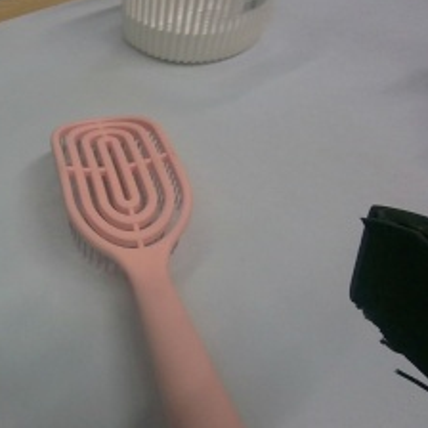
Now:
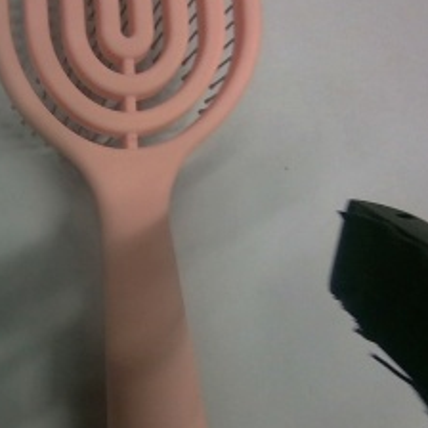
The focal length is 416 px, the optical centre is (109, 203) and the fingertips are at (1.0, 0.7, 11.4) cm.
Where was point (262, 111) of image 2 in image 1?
[217, 235]
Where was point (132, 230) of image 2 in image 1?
[150, 285]
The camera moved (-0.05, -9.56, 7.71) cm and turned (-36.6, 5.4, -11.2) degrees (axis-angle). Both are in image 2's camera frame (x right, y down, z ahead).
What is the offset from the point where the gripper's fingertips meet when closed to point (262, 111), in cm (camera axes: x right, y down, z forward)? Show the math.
Match in image 1: (217, 235)
Lens distortion: small
Corrected for the turn = (217, 235) rotated by (36.6, -5.4, 11.2) degrees = (208, -33)
Shift in y = -33 - 111 = -144 px
Pixels from centre = -33 - 203 = -236 px
Depth = (focal length * move down - pixels from centre * move ahead) / shift = (416 * (-9.56) - (-236) * 7.71) / (-144) = (-3976.96 - (-1819.56)) / (-144) = -2157.4 / (-144) = 15.0 cm
Right of the camera = (x - centre x) * depth / focal length = (262 - 109) * 15.0 / 416 = 5.5 cm
Down from the camera = (y - centre y) * depth / focal length = (111 - 203) * 15.0 / 416 = -3.3 cm
From the fingertips = (right, down, depth) - fingertips = (5.5, -3.3, 15.0) - (1.0, 0.7, 11.4) = (4.5, -4.0, 3.6) cm
Would closing now pinch that exact spot? no
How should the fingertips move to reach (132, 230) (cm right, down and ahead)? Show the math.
Match in image 1: (150, 285)
Lens distortion: small
Corrected for the turn = (150, 285) rotated by (36.6, -5.4, 11.2) degrees = (121, 10)
Shift in y = 10 - 230 = -220 px
Pixels from centre = 10 - 203 = -193 px
Depth = (focal length * move down - pixels from centre * move ahead) / shift = (416 * (-9.56) - (-193) * 7.71) / (-220) = (-3976.96 - (-1488.03)) / (-220) = -2488.93 / (-220) = 11.3 cm
Right of the camera = (x - centre x) * depth / focal length = (132 - 109) * 11.3 / 416 = 0.6 cm
Down from the camera = (y - centre y) * depth / focal length = (230 - 203) * 11.3 / 416 = 0.7 cm
From the fingertips = (right, down, depth) - fingertips = (0.6, 0.7, 11.3) - (1.0, 0.7, 11.4) = (-0.4, 0.0, -0.1) cm
Would closing now pinch that exact spot? yes
